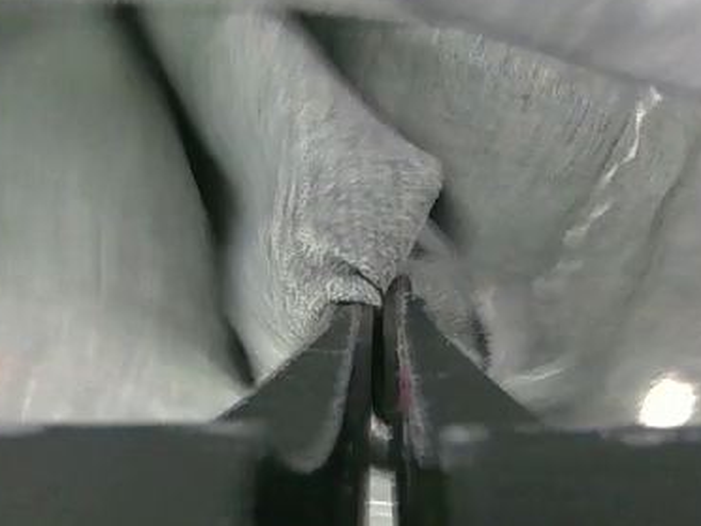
Moving forward 3cm along where it's aimed, does the hand stay short of the point seen at (338, 185)? Write 1 for yes and 0 for no.
1

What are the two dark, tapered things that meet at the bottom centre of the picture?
The gripper's jaws

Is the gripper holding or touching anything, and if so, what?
The gripper is pinching a fold of grey fabric.

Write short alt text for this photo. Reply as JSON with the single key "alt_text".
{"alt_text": "Close-up from a gripper camera of dark jaws pinching a fold of grey fabric"}

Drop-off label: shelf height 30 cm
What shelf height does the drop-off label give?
30 cm

